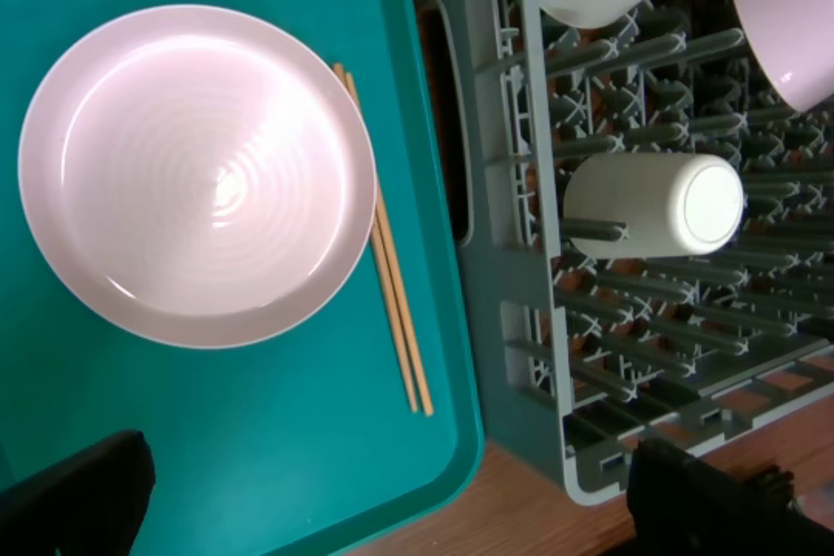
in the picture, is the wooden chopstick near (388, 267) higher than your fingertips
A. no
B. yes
B.
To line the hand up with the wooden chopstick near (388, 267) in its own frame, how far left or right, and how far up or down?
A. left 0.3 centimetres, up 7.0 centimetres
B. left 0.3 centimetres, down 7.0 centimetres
B.
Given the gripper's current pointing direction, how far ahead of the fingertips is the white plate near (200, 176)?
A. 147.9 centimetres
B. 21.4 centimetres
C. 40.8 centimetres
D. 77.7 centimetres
B.
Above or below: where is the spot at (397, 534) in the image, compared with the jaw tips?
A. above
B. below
B.
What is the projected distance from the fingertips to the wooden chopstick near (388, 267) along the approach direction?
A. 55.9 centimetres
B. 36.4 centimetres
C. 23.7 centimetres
C.
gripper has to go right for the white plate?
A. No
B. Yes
A.
